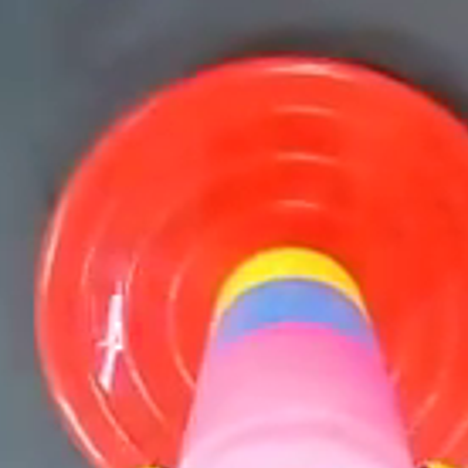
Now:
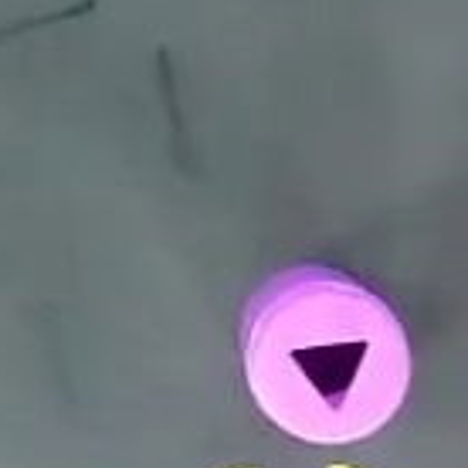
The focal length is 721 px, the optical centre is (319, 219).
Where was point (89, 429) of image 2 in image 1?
out of view
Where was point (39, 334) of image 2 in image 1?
out of view
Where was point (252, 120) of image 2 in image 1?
out of view
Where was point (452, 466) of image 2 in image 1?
out of view
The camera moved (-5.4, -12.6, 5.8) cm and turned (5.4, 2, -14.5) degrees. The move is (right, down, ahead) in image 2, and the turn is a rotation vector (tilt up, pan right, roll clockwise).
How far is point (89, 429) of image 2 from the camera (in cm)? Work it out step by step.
Same point in image 1: out of view, so can't triangulate
Estimated depth ~ 17.7 cm
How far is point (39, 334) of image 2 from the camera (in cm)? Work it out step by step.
Same point in image 1: out of view, so can't triangulate
Estimated depth ~ 17.7 cm
